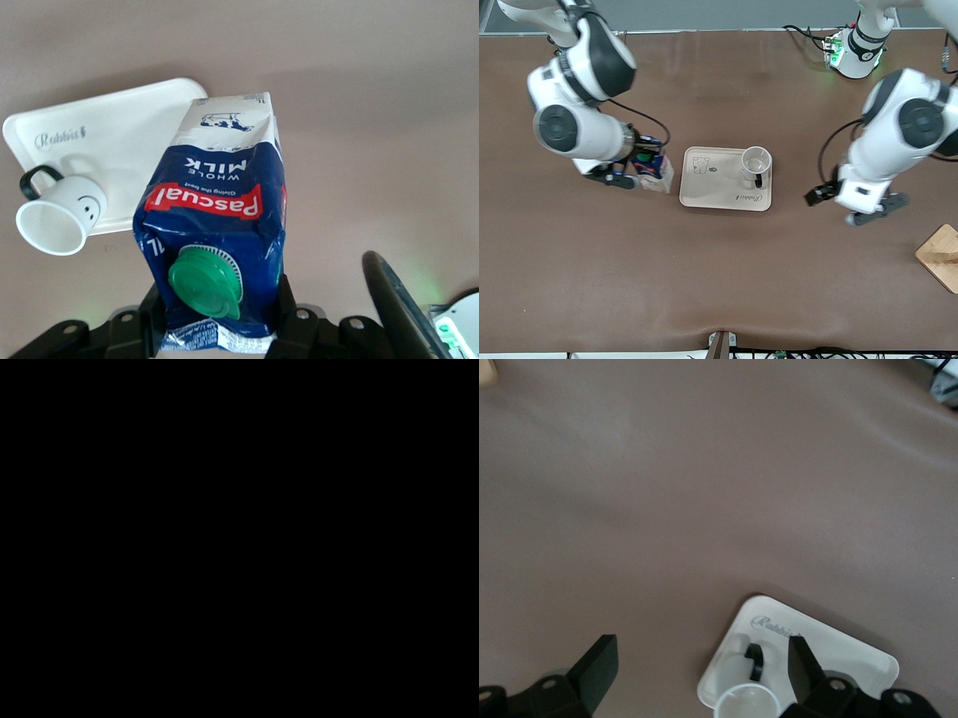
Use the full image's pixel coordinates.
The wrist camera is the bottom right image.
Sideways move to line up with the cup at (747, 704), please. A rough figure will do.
55 mm right.
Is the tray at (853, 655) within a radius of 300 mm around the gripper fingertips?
No.
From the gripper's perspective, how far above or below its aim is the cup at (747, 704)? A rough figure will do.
233 mm down.
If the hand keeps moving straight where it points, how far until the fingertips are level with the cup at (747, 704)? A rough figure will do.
292 mm.
